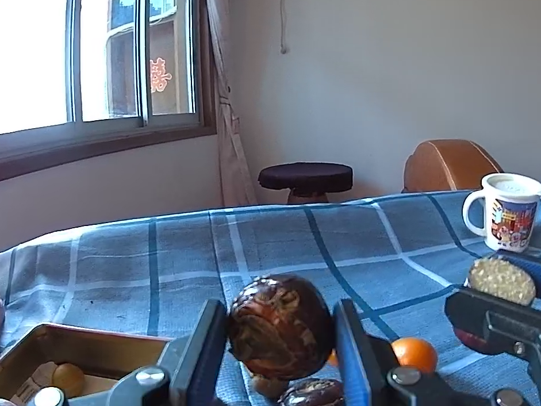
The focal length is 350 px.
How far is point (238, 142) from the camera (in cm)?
243.4
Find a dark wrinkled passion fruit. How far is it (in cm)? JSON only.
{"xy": [280, 333], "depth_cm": 10.8}
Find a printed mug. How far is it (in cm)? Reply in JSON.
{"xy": [507, 211], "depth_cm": 40.7}
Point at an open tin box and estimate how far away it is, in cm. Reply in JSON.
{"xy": [0, 378], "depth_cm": 17.0}
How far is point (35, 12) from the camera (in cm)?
96.5
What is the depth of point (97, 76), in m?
1.409
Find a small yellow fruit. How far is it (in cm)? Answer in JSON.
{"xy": [67, 376], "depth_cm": 20.5}
